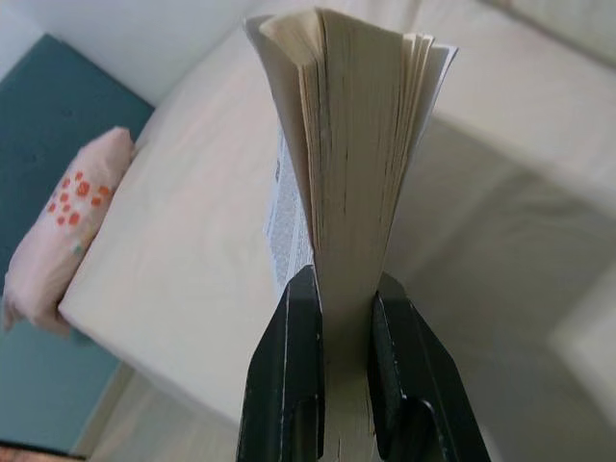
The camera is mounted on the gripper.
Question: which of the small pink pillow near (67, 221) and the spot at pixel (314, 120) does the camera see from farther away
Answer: The small pink pillow near (67, 221) lies farther out.

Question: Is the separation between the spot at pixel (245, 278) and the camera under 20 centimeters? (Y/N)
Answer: N

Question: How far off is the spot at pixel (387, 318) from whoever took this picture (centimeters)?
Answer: Looks like 7.6 centimeters.

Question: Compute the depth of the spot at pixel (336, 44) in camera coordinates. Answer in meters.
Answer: I'd say 0.073 meters.

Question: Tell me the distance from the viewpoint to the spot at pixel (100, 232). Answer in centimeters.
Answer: About 101.5 centimeters from the camera.

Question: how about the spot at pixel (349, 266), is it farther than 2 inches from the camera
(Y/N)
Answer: Y

